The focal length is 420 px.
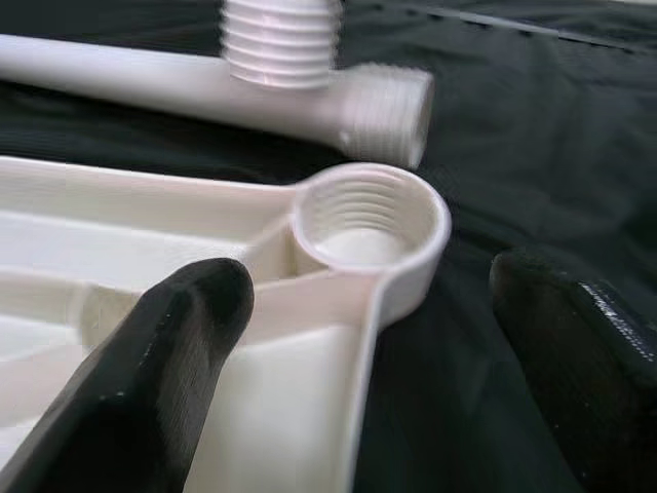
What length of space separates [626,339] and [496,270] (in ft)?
0.118

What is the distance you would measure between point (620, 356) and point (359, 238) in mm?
106

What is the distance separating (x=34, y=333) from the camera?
0.142 meters

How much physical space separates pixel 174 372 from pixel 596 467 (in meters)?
0.069

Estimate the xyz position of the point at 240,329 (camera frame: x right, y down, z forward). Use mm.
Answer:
(-21, 20, 99)

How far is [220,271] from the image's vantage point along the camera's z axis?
0.091 metres

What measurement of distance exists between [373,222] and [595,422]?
10.7 cm

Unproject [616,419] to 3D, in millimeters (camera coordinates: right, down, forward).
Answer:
(43, 26, 63)

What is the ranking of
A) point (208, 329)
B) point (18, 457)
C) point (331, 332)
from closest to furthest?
point (18, 457)
point (208, 329)
point (331, 332)

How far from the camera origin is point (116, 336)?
66 mm

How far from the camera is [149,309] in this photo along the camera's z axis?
0.069 metres

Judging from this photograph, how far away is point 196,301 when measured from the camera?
7.3cm

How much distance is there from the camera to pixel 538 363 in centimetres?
8.2

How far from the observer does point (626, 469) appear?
0.201 feet

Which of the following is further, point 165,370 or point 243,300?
point 243,300

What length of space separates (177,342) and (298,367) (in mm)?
73

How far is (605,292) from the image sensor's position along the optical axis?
0.223 ft

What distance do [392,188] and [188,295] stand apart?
0.333ft

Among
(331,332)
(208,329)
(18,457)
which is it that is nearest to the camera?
(18,457)

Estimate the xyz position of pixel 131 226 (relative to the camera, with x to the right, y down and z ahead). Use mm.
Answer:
(-87, -8, 181)

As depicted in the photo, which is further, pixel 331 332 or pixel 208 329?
pixel 331 332

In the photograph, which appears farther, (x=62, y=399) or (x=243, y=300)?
(x=243, y=300)

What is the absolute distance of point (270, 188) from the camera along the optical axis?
0.157 m
